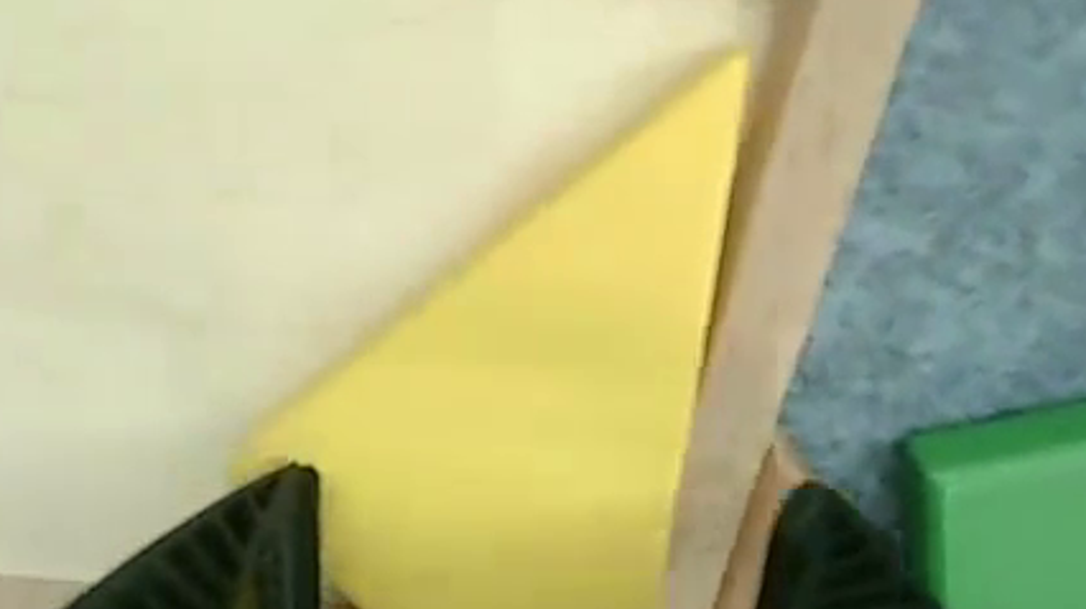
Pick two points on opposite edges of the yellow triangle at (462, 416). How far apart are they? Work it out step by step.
Real span: about 4.1 cm
Edge pixels: (307, 389), (684, 455)
Span in pixels = sqrt((684 - 307)^2 + (455 - 389)^2) = 383 px
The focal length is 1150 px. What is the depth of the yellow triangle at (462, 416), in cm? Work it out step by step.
Depth = focal length * real span / span in pixels = 1150 * 4.1 / 383 = 12.3 cm
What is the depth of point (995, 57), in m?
0.11
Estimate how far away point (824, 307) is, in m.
0.13
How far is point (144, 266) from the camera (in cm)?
12.2
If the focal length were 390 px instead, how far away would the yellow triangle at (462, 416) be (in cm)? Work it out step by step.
Depth = focal length * real span / span in pixels = 390 * 4.1 / 383 = 4.2 cm
